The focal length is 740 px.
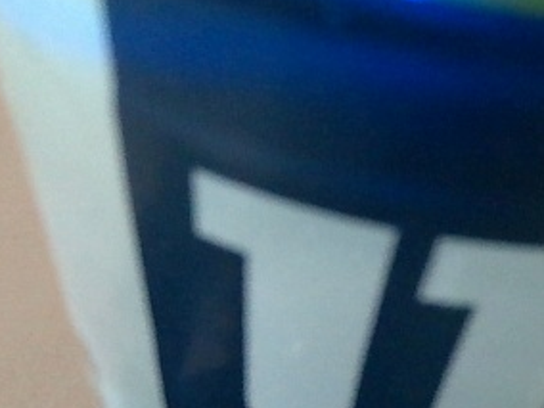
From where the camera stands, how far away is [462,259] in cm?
9.2

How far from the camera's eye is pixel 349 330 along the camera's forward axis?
0.10m

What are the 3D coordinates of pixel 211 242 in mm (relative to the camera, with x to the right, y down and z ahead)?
(-7, 5, 98)

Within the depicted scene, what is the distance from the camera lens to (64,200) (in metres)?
0.12

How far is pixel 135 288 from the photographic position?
110mm

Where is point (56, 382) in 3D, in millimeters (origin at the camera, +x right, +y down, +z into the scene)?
(-70, 59, 261)

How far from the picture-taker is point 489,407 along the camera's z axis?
0.10 meters

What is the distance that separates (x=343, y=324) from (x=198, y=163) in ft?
0.09

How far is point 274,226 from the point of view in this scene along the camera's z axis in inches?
3.69

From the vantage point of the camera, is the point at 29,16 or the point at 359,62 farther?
the point at 29,16

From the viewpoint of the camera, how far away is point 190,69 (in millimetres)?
95

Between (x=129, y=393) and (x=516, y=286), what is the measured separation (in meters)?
0.06

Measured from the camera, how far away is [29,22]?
0.375 ft

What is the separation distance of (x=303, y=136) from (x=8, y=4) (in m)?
0.06

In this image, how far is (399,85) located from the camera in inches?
3.43

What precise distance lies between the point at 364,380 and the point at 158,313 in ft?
0.10

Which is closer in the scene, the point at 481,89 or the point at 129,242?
the point at 481,89

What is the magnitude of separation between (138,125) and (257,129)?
0.057 ft

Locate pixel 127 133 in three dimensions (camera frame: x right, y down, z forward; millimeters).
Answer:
(-19, -9, 102)

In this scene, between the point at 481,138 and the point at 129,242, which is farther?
the point at 129,242

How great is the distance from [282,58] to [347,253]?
0.03 m
